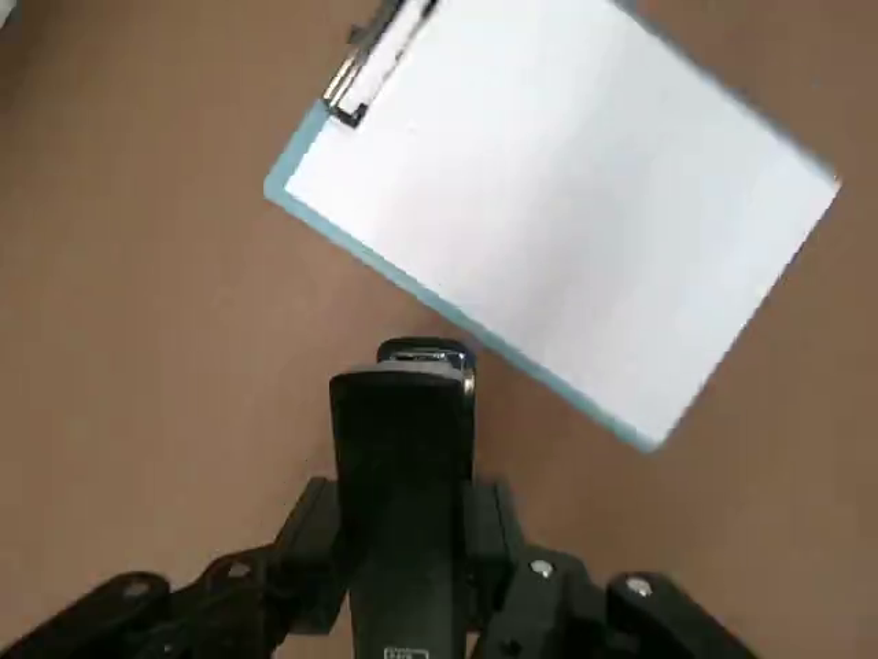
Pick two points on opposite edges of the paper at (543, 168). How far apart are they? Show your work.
Real size ≈ 31.2 cm
Opposite edges: (349, 37), (754, 311)
Size in pixels = √((754 − 349)² + (311 − 37)²) = 489 px
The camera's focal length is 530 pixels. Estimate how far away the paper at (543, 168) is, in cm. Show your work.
Distance from the camera = focal length × real size / size in pixels = 530 × 31.2 / 489 = 33.8 cm
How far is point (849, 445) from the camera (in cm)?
36.8
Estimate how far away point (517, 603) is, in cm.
9.1
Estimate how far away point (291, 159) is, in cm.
32.1
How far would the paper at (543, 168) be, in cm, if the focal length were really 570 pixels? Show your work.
Distance from the camera = focal length × real size / size in pixels = 570 × 31.2 / 489 = 36.4 cm
